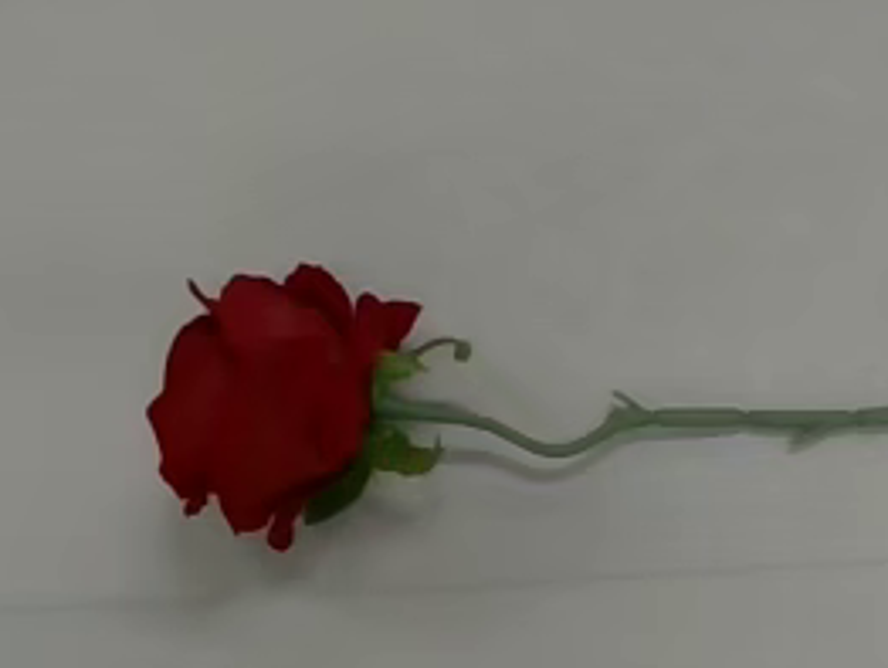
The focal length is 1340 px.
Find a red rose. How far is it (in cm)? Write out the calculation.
Pixel: (266, 401)
Opposite edges: (230, 522), (315, 268)
Apparent span = √((315 − 230)² + (522 − 268)²) = 268 px
Actual span ≈ 8.3 cm
Distance = focal length × actual span ÷ apparent span = 1340 × 8.3 ÷ 268 = 41.5 cm
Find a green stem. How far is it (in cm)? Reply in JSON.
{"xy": [621, 415], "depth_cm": 43.0}
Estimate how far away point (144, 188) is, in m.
0.494
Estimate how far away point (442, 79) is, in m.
0.508
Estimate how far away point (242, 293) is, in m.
0.401
